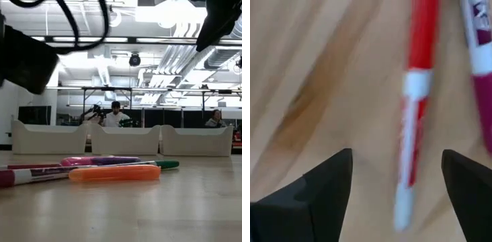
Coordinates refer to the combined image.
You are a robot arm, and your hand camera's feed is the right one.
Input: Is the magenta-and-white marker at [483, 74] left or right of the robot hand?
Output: right
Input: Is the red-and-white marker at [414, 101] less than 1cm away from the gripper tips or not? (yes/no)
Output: no
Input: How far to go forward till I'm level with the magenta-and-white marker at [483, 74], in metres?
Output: approx. 0.006m
